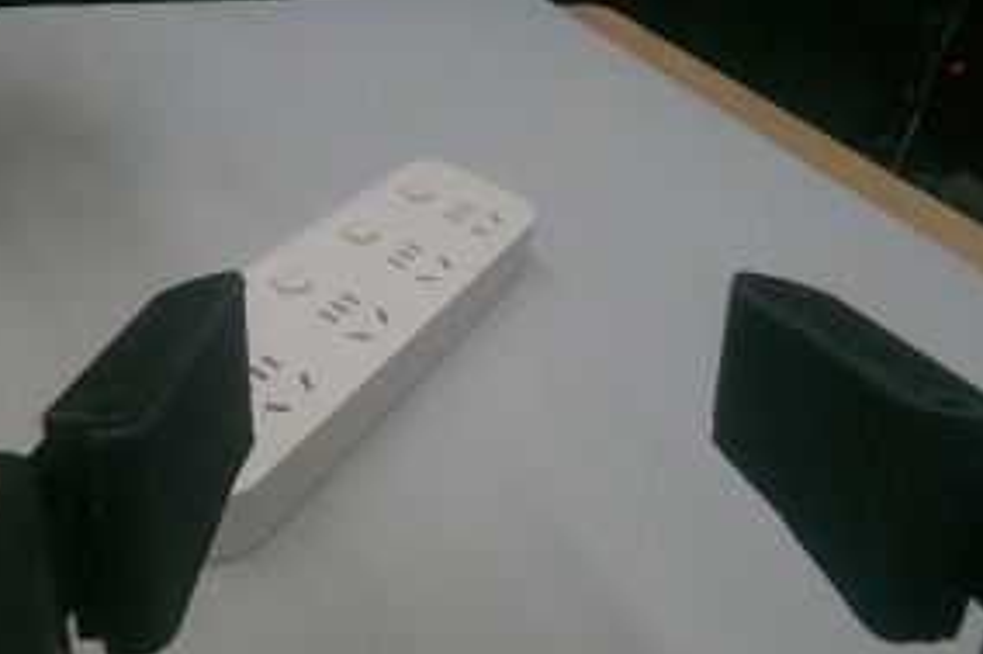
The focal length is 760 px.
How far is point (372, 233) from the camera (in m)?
0.309
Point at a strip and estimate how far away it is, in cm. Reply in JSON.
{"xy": [379, 309], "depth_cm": 27.4}
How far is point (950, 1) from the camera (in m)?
1.656
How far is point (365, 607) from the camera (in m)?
0.220
